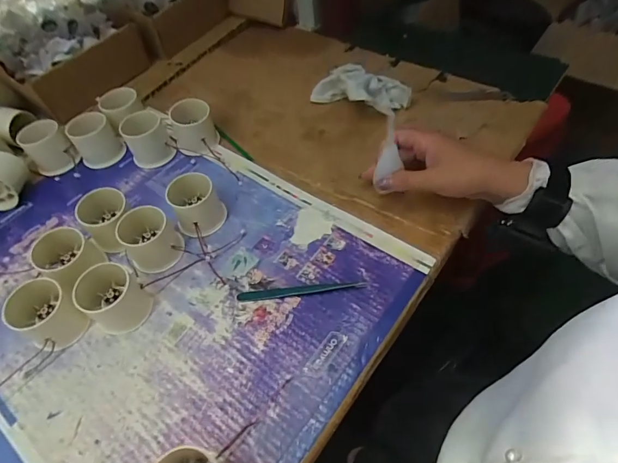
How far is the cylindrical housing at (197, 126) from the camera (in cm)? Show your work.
Opposite edges: (193, 98), (193, 154)
Real size parallel to the image plane ≈ 7.4 cm
Apparent size = 154 - 98 = 56 px
Focal length ≈ 390 px
Depth = focal length × real size / apparent size = 390 × 7.4 / 56 = 51.5 cm
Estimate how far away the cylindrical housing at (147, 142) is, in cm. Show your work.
Opposite edges: (134, 112), (161, 166)
Real size parallel to the image plane ≈ 7.8 cm
Apparent size = √((161 - 134)² + (166 - 112)²) = 60 px
Depth = focal length × real size / apparent size = 390 × 7.8 / 60 = 50.7 cm
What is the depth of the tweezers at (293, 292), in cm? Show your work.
Opposite edges: (236, 298), (365, 283)
Real size parallel to the image plane ≈ 13.0 cm
Apparent size = √((365 - 236)² + (298 - 283)²) = 130 px
Depth = focal length × real size / apparent size = 390 × 13.0 / 130 = 39.0 cm
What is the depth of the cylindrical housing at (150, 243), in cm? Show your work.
Opposite edges: (128, 210), (172, 267)
Real size parallel to the image plane ≈ 7.6 cm
Apparent size = √((172 - 128)² + (267 - 210)²) = 72 px
Depth = focal length × real size / apparent size = 390 × 7.6 / 72 = 41.2 cm
